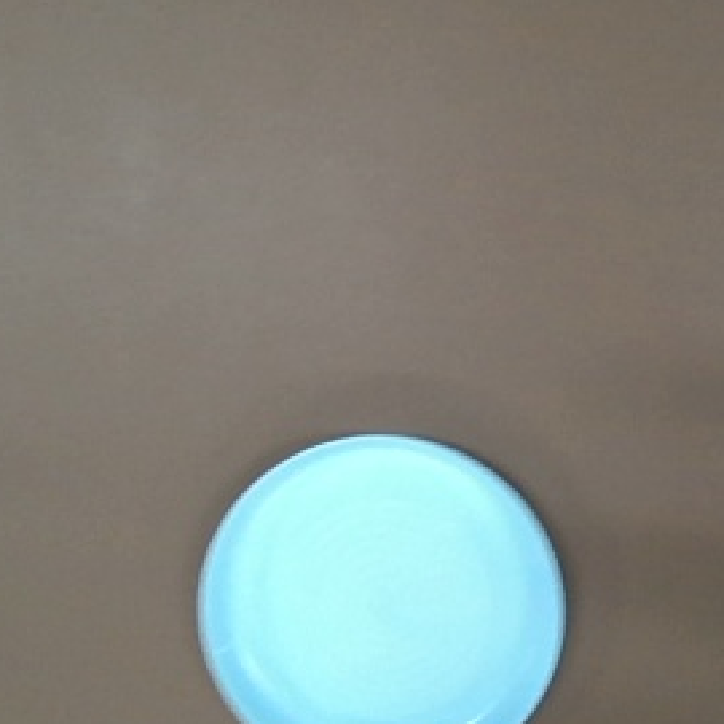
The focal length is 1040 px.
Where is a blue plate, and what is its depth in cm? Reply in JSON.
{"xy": [384, 610], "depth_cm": 54.7}
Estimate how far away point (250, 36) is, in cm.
51.9
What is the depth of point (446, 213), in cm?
52.6
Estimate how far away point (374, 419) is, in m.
0.540
